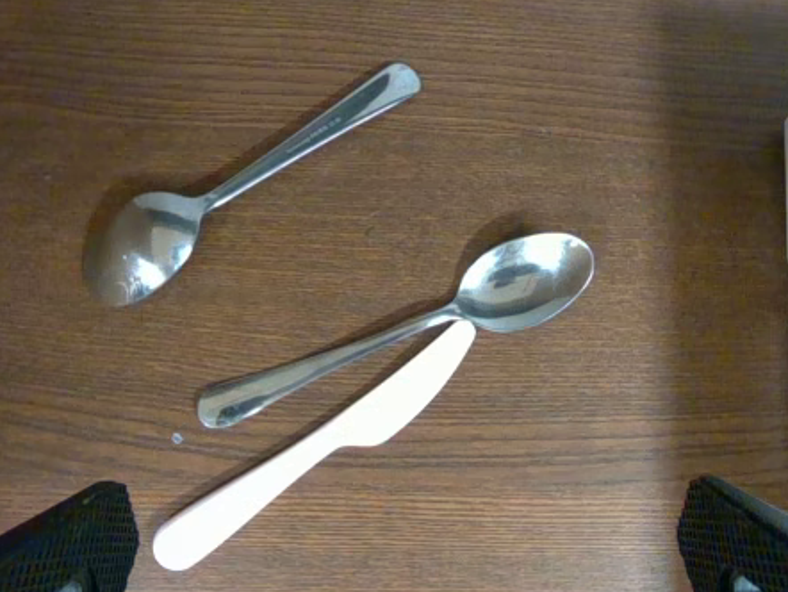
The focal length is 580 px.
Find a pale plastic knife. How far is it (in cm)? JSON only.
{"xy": [202, 526], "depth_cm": 26.3}
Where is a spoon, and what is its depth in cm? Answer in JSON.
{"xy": [526, 279], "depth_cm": 27.8}
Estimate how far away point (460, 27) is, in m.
0.30
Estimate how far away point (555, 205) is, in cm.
28.8
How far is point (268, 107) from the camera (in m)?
0.29
